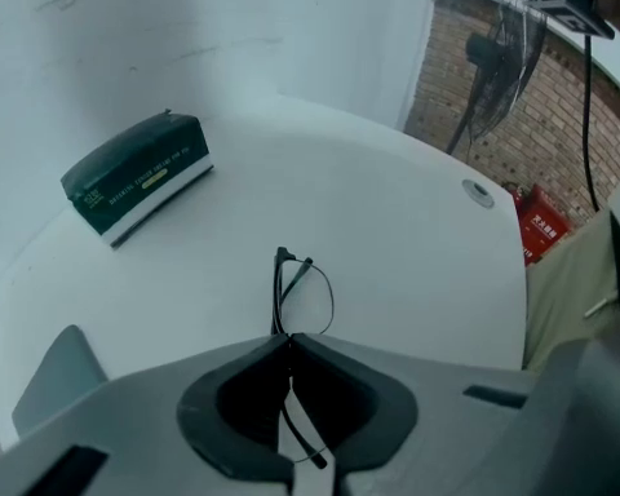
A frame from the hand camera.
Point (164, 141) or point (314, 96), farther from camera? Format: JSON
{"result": "point (314, 96)"}
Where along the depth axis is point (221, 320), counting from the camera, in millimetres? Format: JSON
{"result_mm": 142}
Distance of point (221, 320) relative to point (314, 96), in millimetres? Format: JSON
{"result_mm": 700}
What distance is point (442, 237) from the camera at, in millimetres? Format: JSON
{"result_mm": 212}
